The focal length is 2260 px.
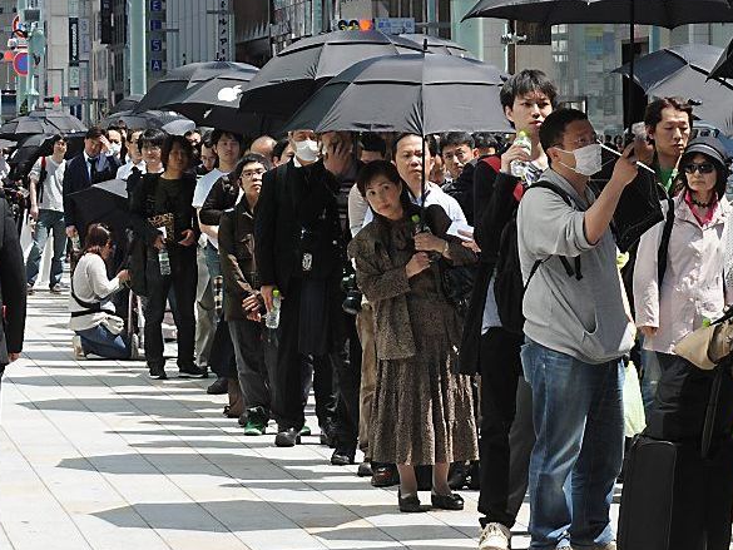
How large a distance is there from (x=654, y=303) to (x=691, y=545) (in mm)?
1305

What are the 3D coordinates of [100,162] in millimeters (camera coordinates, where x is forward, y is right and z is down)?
(26255, -3071, -1305)

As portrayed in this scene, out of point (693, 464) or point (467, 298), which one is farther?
point (467, 298)

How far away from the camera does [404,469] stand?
11543mm

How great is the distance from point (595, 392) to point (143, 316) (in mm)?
10757

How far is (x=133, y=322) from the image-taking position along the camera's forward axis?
20657mm

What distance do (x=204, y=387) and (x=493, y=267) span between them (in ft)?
26.0

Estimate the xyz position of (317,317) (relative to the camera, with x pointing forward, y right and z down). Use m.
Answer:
(13.26, -0.29, 0.25)

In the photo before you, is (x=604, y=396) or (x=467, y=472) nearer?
(x=604, y=396)

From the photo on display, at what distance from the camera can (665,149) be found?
1044 centimetres

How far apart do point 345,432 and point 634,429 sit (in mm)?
3351

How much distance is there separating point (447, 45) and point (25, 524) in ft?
19.7

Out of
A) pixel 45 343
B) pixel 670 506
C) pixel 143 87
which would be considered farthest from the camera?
pixel 143 87

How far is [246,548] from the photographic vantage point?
1049 cm

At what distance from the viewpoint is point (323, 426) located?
46.2 ft

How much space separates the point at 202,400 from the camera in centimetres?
1711

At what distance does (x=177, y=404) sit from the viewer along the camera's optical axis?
1693 cm

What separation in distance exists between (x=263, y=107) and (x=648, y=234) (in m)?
6.15

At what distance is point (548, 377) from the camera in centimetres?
962

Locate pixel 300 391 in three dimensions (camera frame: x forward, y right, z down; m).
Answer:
(14.15, -0.41, 0.73)

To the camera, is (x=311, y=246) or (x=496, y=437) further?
(x=311, y=246)

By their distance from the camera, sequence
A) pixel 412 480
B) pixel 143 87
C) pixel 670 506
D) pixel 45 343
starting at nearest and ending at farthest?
1. pixel 670 506
2. pixel 412 480
3. pixel 45 343
4. pixel 143 87

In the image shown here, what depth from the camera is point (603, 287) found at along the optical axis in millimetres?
9534
